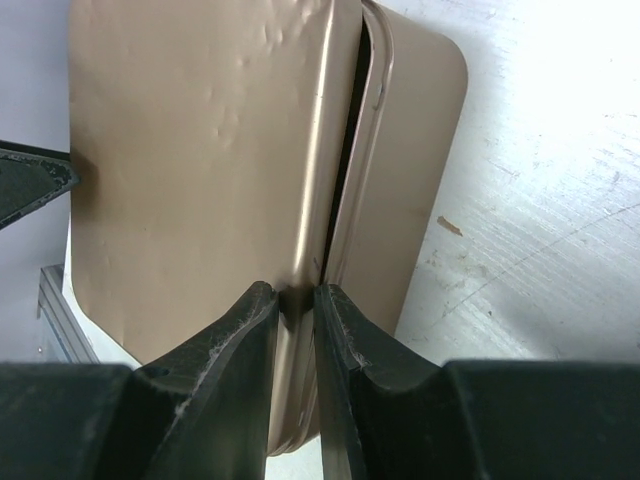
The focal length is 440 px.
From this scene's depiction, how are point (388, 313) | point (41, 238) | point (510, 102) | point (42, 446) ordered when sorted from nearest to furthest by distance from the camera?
point (42, 446) → point (510, 102) → point (388, 313) → point (41, 238)

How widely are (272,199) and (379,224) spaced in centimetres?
4.0

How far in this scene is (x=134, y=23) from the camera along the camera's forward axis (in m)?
0.186

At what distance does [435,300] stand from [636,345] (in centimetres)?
7.0

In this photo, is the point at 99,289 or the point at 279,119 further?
the point at 99,289

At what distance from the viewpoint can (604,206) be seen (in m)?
0.145

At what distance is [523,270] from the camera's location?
6.46 inches

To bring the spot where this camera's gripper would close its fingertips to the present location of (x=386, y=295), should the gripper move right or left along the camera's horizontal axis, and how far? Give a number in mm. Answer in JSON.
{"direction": "right", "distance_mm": 37}

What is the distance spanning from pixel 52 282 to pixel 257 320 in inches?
21.67

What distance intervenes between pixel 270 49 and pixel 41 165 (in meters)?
0.147

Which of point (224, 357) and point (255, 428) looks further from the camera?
point (255, 428)

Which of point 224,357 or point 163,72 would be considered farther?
point 163,72

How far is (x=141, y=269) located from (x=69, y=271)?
14.62 inches

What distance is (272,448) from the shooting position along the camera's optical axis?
0.529 ft

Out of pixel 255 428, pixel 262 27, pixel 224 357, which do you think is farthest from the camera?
pixel 262 27

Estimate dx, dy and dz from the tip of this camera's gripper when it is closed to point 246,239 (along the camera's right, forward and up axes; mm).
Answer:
(-17, 6, 18)

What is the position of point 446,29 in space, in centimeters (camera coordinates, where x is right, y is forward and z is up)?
(5.0, 17.3, 8.3)

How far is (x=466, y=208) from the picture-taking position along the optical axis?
0.175 meters

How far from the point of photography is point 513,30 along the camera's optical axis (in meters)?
0.156

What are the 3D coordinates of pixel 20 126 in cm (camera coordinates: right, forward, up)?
(-32.2, 44.9, 12.2)

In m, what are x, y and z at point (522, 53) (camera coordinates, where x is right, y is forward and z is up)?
(0.072, 0.156, 0.066)

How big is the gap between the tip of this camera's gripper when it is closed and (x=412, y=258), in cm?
6.4

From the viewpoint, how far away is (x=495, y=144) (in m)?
0.165

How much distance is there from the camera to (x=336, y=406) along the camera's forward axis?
9.1 centimetres

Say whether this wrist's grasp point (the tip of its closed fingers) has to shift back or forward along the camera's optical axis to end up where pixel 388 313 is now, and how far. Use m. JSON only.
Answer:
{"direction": "forward", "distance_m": 0.043}

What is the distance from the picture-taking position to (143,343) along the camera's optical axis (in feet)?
0.698

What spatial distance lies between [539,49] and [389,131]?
0.063 m
